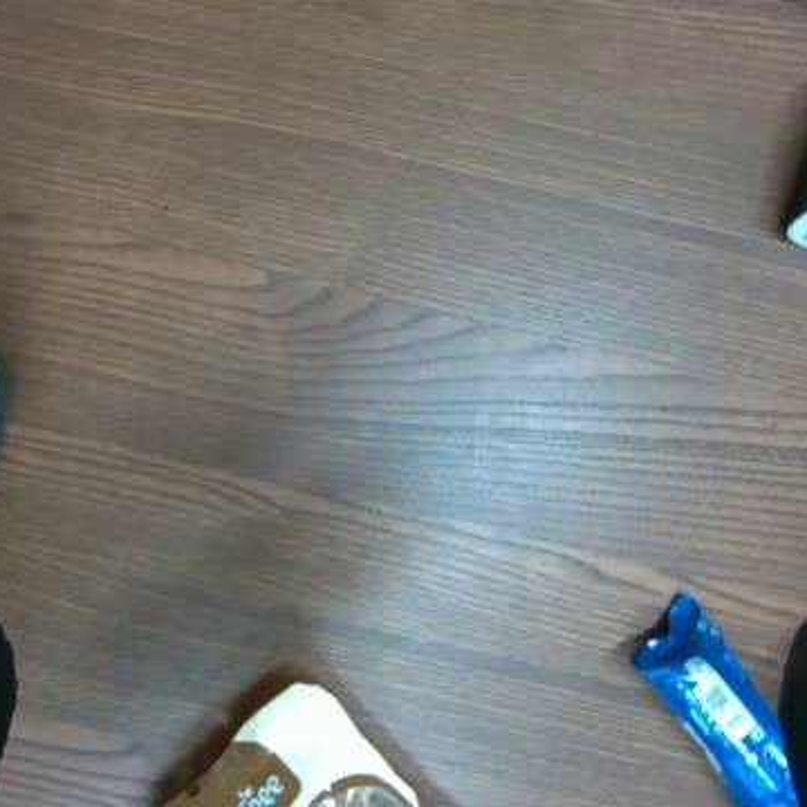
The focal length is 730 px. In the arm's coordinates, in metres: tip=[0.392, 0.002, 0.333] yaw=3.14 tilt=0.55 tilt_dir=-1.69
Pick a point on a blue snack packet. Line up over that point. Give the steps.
Blue snack packet: at (684, 660)
Spot straight below the gripper: (343, 512)
Gap right in the image ≈ 0.200 m
Gap up in the image ≈ -0.084 m
Image right, in the arm's axes = (cos(yaw), sin(yaw)) = (cos(3.14), sin(3.14)) = (-1.000, 0.002)
Image up, in the arm's axes = (-sin(yaw), cos(yaw)) = (-0.002, -1.000)
Move = gap right * image right + gap up * image up = 0.200 * (-1.000, 0.002) + (-0.084) * (-0.002, -1.000) = (-0.200, 0.084) m
Goal = tip + move = (0.392, 0.002) + (-0.200, 0.084) = (0.192, 0.086) m
Distance to move = sqrt((-0.200)^2 + 0.084^2) = 0.217 m
Lined up to begin with (within 0.02 m)? 0.217 >= 0.02, so no
